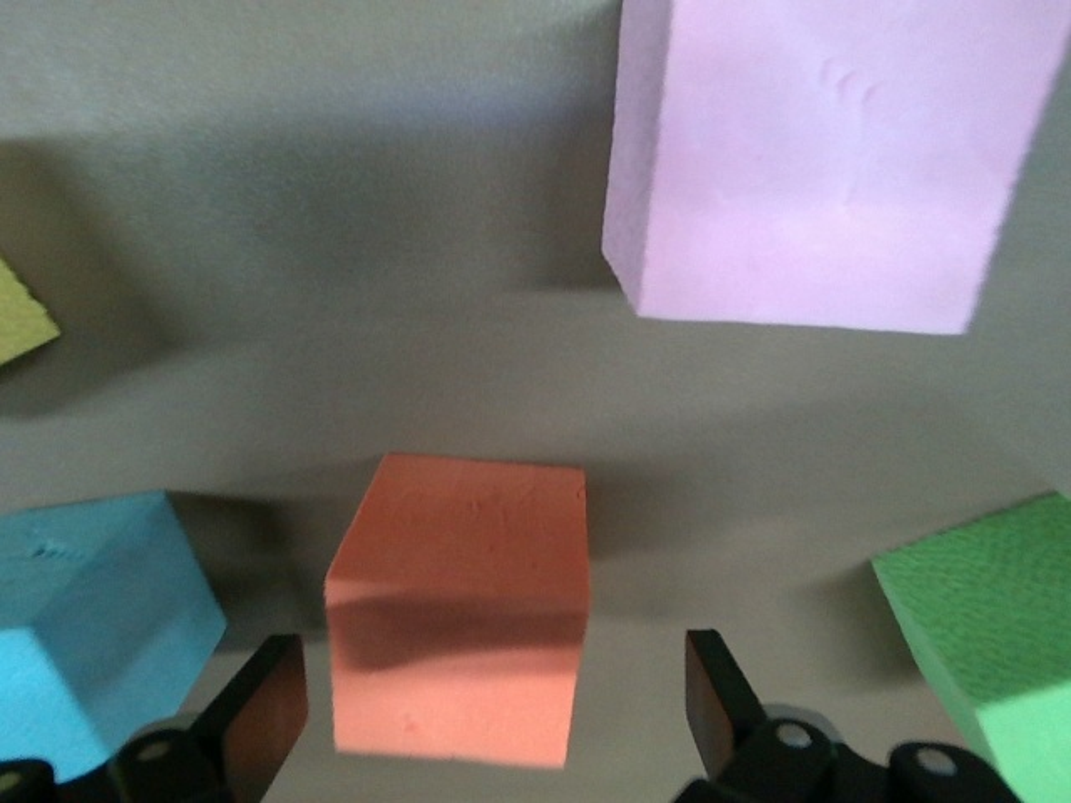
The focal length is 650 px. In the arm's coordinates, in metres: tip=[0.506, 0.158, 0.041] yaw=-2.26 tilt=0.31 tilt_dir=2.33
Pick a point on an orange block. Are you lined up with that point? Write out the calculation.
Orange block: pixel (461, 604)
Spot straight below the gripper: (496, 639)
Gap right in the picture ≈ -0.007 m
Gap up in the picture ≈ 0.021 m
Picture right, in the arm's axes = (cos(yaw), sin(yaw)) = (cos(-2.26), sin(-2.26)) = (-0.636, -0.772)
Picture up, in the arm's axes = (-sin(yaw), cos(yaw)) = (0.772, -0.636)
Move = gap right × picture right + gap up × picture up = -0.007 × (-0.636, -0.772) + 0.021 × (0.772, -0.636) = (0.021, -0.008) m
New position = tip + move = (0.506, 0.158) + (0.021, -0.008) = (0.527, 0.150) m
Distance to move = √(0.021² + (-0.008)²) = 0.022 m
Lined up (within 0.02 m)? 0.022 ≥ 0.02, so no
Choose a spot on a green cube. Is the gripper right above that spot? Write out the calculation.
Green cube: pixel (988, 654)
Spot straight below the gripper: (496, 639)
Gap right in the picture ≈ 0.130 m
Gap up in the picture ≈ -0.010 m
Picture right, in the arm's axes = (cos(yaw), sin(yaw)) = (cos(-2.26), sin(-2.26)) = (-0.636, -0.772)
Picture up, in the arm's axes = (-sin(yaw), cos(yaw)) = (0.772, -0.636)
Move = gap right × picture right + gap up × picture up = 0.130 × (-0.636, -0.772) + (-0.010) × (0.772, -0.636) = (-0.090, -0.094) m
New position = tip + move = (0.506, 0.158) + (-0.090, -0.094) = (0.416, 0.064) m
Distance to move = √((-0.090)² + (-0.094)²) = 0.130 m
Lined up (within 0.02 m)? 0.130 ≥ 0.02, so no
